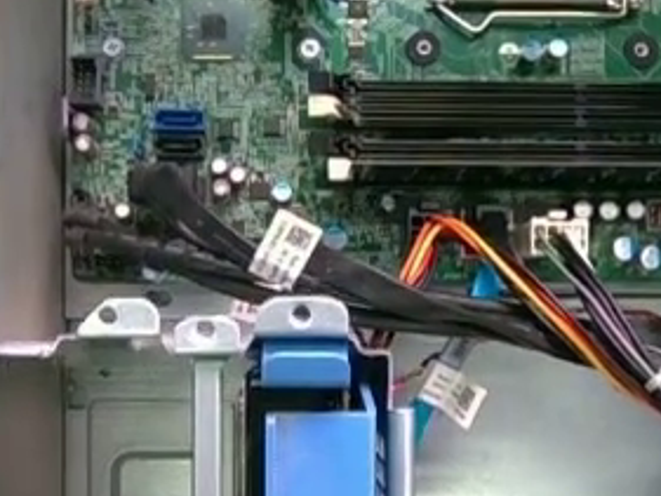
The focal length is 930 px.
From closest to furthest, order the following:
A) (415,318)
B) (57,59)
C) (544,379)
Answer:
1. (415,318)
2. (57,59)
3. (544,379)

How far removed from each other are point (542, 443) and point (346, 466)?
17.7 cm

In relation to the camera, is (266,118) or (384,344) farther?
(266,118)

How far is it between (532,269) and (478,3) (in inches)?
3.62

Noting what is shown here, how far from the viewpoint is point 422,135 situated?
317 millimetres

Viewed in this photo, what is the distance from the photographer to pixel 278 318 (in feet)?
0.57

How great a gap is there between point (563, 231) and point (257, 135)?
0.11 meters

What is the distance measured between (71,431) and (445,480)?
0.439 feet

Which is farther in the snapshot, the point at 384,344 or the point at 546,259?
the point at 546,259

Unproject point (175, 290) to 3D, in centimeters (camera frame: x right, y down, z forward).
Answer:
(-5.4, 1.5, 32.1)

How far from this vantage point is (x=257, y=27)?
0.32 m

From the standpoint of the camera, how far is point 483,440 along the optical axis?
1.085 feet

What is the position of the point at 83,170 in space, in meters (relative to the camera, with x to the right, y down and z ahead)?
(-0.083, -0.026, 0.313)

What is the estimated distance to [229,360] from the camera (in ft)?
0.58

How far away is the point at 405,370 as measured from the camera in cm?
27.9

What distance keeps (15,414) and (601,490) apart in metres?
0.20

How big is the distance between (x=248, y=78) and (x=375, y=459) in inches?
6.99

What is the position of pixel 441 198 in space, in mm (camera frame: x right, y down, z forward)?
(37, -16, 317)

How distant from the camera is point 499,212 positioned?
11.74 inches

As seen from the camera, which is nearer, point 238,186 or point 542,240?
point 542,240

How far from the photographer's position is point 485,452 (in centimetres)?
33.0

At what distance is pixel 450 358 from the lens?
0.910ft

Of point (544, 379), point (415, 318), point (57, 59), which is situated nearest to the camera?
point (415, 318)
